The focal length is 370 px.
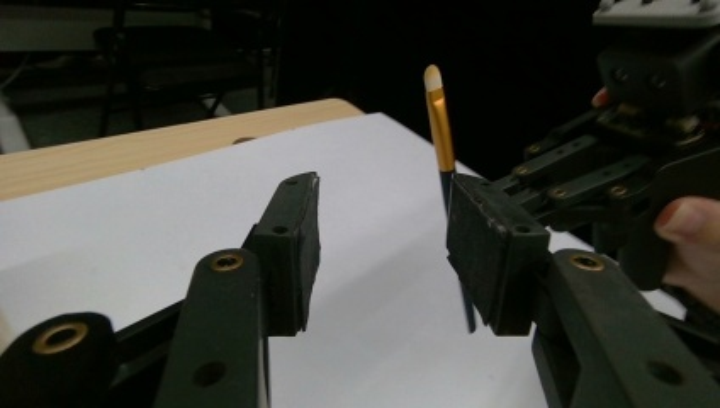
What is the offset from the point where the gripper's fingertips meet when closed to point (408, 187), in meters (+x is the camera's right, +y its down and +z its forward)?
(0.056, -0.027, 0.375)

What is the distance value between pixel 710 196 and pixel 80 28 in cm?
170.0

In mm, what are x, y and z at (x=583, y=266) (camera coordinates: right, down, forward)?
(44, 12, 71)

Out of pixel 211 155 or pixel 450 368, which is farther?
pixel 211 155

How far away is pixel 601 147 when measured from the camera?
189 mm

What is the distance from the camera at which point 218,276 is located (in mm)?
67

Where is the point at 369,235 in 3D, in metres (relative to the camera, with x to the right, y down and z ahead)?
(0.012, 0.035, 0.399)

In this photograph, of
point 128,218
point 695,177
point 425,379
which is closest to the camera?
point 695,177

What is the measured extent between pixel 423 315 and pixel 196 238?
0.717 feet

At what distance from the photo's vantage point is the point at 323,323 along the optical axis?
0.301 m

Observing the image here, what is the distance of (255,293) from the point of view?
63mm

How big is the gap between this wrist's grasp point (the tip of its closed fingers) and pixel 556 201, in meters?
0.094

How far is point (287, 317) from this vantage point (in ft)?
0.261

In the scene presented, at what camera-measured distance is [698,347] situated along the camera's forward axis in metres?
0.062

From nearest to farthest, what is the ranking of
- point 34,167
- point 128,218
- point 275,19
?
point 128,218 → point 34,167 → point 275,19

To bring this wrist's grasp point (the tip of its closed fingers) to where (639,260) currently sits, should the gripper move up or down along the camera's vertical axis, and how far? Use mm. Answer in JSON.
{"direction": "down", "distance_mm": 22}

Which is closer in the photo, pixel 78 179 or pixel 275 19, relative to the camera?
pixel 78 179

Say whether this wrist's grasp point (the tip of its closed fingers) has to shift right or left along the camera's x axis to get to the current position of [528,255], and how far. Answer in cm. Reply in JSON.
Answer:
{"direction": "right", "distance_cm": 2.5}

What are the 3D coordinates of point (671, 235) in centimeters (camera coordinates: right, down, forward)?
(13.6, 1.4, 15.8)

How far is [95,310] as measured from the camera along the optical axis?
26.1cm

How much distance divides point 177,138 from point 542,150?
1.427 feet

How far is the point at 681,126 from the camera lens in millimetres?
164

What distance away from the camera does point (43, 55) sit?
153.6 centimetres

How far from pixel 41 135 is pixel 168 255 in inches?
54.33

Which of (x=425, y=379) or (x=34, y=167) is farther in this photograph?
(x=34, y=167)

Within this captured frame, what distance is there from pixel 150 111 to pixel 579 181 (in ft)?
5.635
